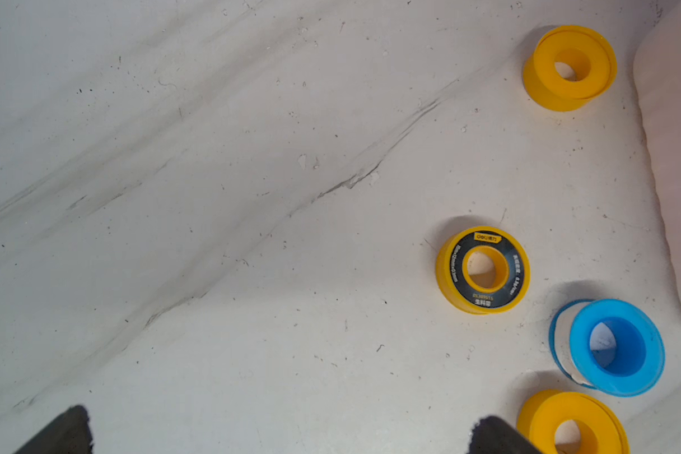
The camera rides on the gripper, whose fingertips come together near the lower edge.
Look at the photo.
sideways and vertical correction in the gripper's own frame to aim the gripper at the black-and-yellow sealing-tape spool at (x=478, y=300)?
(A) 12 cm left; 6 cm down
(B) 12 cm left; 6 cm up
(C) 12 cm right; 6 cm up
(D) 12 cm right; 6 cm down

(D) 12 cm right; 6 cm down

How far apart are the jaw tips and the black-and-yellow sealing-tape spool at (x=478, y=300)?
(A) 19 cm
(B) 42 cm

(A) 19 cm

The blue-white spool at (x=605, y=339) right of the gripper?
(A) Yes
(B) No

(A) Yes

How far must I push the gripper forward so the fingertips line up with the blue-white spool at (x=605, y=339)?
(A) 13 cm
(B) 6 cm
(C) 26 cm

(A) 13 cm

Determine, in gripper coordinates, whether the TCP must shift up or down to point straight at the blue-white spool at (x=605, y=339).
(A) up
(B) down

(B) down

